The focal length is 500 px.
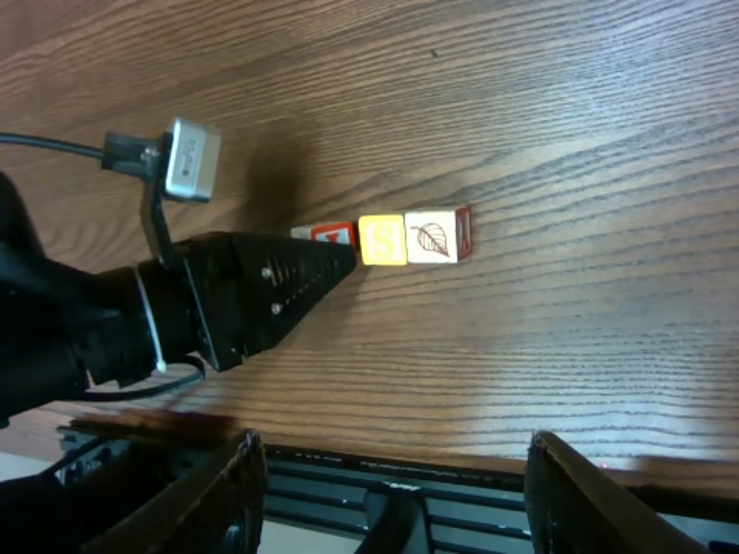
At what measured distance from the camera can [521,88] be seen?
0.271 meters

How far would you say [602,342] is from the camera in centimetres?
27.9

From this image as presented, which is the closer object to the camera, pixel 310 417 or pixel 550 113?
pixel 550 113

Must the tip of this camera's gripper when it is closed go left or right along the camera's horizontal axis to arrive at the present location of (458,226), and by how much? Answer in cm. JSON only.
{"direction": "right", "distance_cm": 4.6}

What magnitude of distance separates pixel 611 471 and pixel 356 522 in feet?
0.614

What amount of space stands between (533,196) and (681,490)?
0.597ft

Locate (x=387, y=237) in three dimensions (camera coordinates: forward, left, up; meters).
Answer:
(0.296, -0.011, 0.023)

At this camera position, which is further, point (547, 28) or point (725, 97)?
point (547, 28)

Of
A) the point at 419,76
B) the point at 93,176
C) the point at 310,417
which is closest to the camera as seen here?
the point at 419,76

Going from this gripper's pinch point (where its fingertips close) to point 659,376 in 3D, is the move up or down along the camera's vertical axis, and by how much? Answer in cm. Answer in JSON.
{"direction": "down", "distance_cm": 2.1}

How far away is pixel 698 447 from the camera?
266 mm

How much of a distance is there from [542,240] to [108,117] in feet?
1.223

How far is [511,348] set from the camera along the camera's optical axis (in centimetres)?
30.6

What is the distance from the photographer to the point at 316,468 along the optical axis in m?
0.381

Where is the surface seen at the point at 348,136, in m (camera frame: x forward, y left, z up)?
(0.327, 0.013, 0.092)

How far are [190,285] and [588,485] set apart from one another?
0.717 feet

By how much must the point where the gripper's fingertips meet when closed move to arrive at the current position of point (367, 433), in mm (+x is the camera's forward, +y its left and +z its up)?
(279, 6, -82)

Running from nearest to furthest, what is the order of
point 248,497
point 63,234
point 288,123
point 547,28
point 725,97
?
point 248,497, point 725,97, point 547,28, point 288,123, point 63,234

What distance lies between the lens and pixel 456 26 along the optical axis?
0.280 m

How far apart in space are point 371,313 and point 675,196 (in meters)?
0.197

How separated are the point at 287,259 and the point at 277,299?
23mm

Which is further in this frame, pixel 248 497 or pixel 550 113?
pixel 550 113

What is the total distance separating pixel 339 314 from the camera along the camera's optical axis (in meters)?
0.362

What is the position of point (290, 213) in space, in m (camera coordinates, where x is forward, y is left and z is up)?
(0.363, 0.057, 0.046)

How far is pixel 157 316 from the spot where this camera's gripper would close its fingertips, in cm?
19.1

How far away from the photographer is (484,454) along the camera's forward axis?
1.084 feet

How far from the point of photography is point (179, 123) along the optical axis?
256mm
